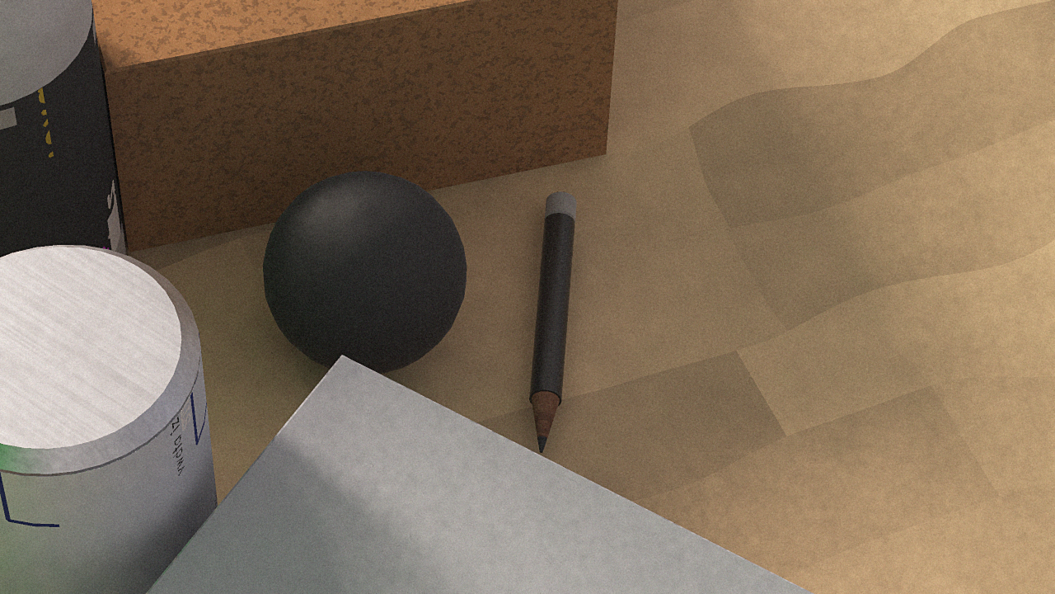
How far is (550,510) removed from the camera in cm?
62.3

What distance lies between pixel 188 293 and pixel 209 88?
6.7 cm

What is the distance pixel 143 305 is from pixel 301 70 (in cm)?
14.7

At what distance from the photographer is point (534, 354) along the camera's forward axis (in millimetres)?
756

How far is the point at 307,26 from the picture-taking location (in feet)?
2.415

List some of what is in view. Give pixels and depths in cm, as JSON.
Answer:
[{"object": "ball", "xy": [364, 271], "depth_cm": 71.6}]

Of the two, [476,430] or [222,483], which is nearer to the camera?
[476,430]

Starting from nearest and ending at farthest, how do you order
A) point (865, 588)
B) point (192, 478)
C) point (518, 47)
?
point (192, 478) < point (865, 588) < point (518, 47)

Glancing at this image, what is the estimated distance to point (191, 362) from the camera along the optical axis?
0.609 meters

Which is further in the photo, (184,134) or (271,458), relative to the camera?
(184,134)

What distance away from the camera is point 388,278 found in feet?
2.354

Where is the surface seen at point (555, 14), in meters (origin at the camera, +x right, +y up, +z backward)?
(0.008, 0.080, -0.758)

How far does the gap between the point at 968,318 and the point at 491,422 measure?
0.144 m

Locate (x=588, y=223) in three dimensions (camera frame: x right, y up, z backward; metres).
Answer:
(0.018, 0.022, -0.796)

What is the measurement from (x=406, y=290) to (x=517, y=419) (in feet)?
0.182

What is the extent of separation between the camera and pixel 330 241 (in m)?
0.719

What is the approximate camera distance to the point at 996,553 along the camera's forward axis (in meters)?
0.726

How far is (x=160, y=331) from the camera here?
2.006ft
